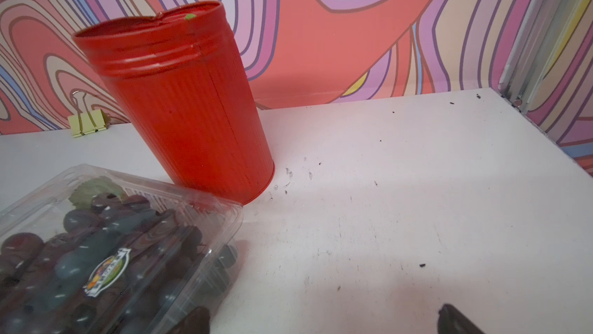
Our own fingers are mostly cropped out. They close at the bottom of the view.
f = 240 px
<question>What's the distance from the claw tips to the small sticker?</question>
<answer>approx. 12.7 cm</answer>
